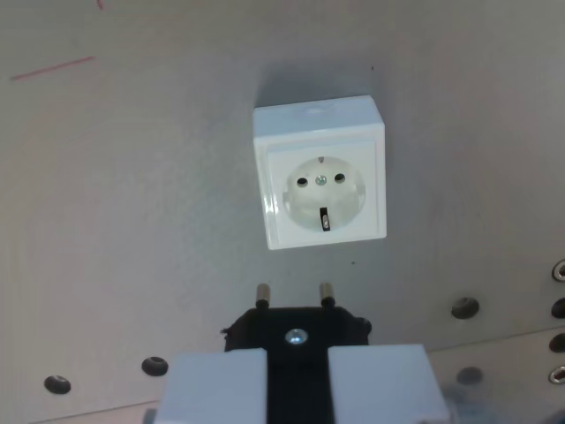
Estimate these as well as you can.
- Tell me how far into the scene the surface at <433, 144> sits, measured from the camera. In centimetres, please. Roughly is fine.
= 30
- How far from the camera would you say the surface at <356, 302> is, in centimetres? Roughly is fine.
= 35
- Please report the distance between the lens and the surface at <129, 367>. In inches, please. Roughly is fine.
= 14
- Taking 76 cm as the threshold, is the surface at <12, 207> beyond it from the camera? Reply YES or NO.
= NO.
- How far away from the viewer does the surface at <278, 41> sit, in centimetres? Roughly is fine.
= 27
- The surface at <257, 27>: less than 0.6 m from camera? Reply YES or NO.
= YES.
